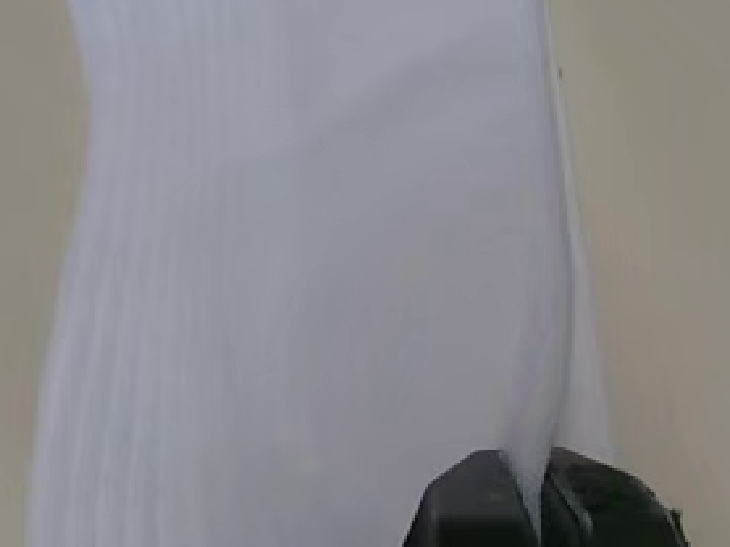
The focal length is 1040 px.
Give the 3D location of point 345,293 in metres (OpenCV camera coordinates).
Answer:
(-0.003, 0.003, 0.142)

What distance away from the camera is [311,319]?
0.14m

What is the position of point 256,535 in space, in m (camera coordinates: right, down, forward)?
(-0.013, 0.032, 0.127)

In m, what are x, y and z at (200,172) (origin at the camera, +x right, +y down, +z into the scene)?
(-0.025, -0.015, 0.164)

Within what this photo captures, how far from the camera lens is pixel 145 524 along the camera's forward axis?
0.14 m

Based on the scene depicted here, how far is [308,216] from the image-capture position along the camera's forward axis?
0.15m

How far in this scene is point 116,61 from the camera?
183mm

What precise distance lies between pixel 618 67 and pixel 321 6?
0.05 meters

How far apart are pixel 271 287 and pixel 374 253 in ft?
0.05

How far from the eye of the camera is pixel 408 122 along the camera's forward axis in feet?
0.50

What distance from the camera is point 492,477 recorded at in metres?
0.08

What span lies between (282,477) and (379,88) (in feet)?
0.20

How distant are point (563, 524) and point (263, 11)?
12.1 centimetres

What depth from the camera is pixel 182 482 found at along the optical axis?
0.448ft

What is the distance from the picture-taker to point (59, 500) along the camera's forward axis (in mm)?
144

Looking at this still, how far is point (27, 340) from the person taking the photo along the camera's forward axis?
0.557ft
